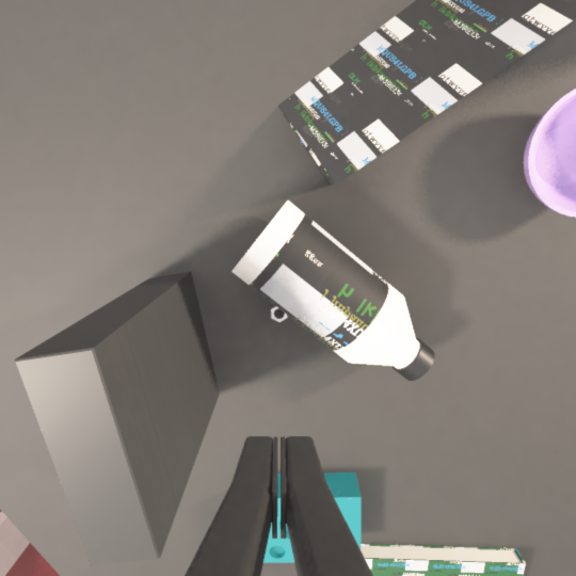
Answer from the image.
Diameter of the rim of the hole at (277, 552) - 15 mm
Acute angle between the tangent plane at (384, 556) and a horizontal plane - 89 degrees
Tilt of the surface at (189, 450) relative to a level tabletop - 90 degrees
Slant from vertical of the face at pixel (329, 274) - 66 degrees
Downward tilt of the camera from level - 76 degrees
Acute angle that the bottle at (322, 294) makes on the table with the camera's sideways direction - 39 degrees
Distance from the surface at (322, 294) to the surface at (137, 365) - 117 mm
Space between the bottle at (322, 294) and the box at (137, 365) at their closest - 40 mm
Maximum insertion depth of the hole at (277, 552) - 4 mm
